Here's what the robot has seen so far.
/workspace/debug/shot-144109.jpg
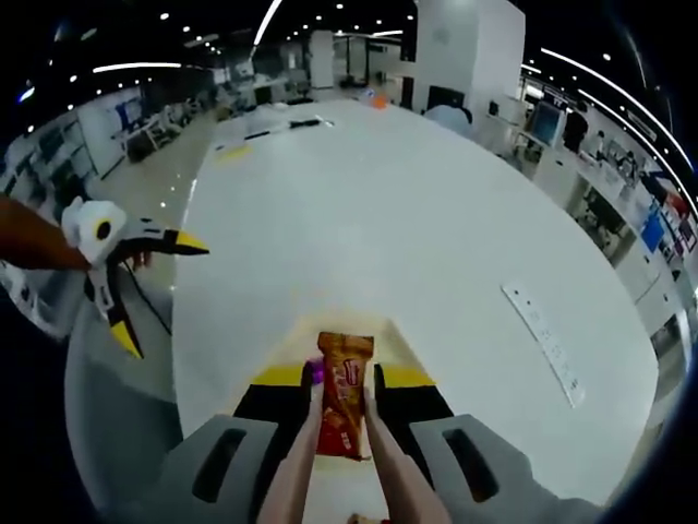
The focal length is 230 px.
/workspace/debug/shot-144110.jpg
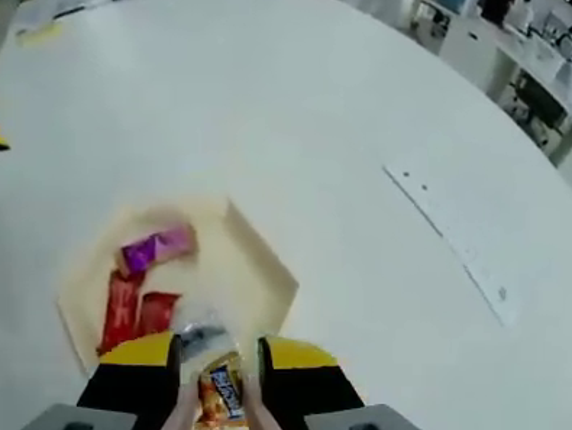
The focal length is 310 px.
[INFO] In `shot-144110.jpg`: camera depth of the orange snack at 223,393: 4 inches
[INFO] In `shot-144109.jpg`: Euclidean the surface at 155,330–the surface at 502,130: 125 inches
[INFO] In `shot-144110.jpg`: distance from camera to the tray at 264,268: 12 inches
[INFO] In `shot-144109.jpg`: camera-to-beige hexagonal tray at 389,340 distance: 11 inches
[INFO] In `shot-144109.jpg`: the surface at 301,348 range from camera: 11 inches
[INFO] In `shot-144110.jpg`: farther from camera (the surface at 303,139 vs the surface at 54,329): the surface at 303,139
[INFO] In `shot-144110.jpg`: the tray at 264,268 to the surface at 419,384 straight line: 8 inches
